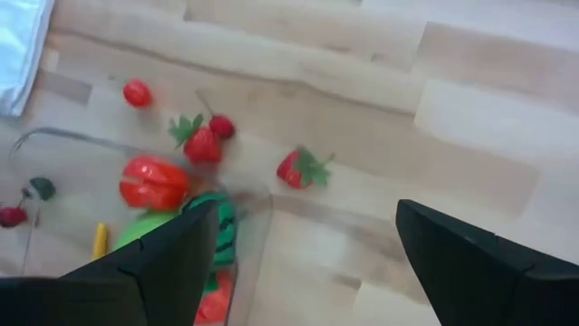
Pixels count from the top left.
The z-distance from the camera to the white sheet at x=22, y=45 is 31.6 centimetres.
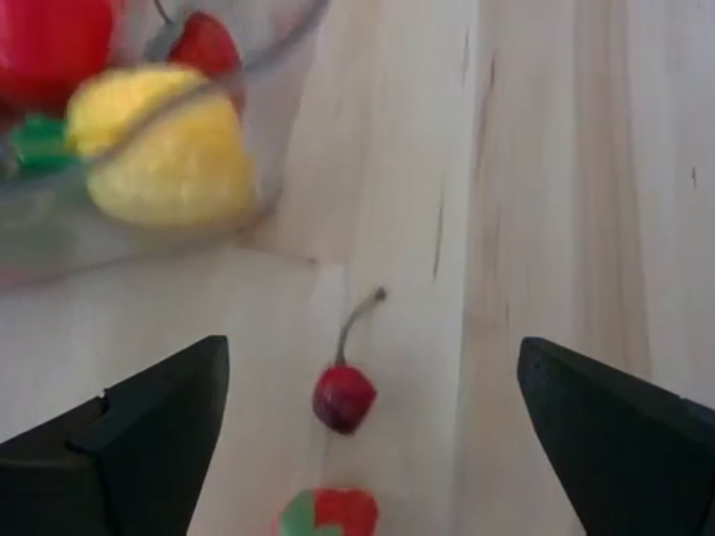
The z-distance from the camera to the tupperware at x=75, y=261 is 16.7 centimetres.
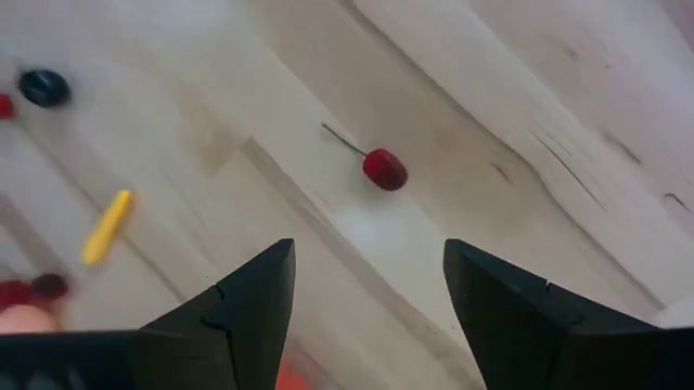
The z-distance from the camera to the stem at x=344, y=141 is 20.0 centimetres.
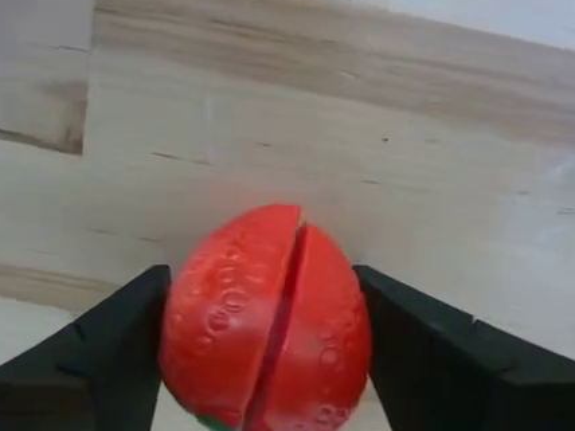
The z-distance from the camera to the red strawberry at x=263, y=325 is 7.6 centimetres.
